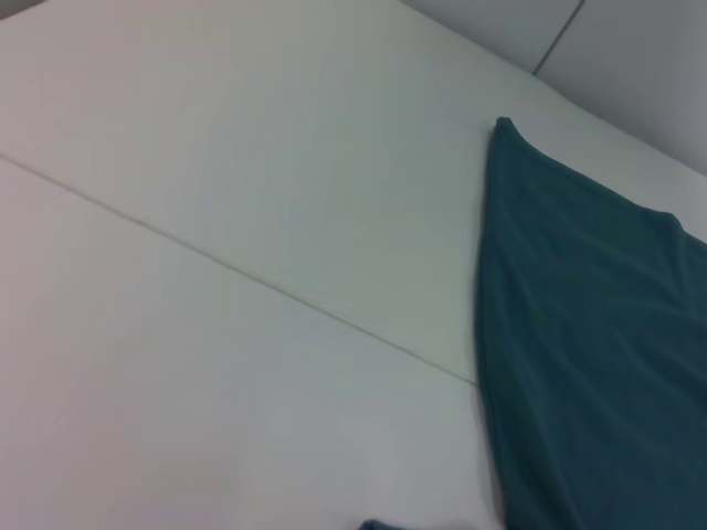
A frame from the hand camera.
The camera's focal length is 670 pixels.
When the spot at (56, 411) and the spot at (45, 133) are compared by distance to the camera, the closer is the spot at (56, 411).
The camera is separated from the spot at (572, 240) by 0.499 metres.
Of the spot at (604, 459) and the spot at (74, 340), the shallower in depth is the spot at (74, 340).
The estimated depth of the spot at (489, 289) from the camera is 0.392 metres.
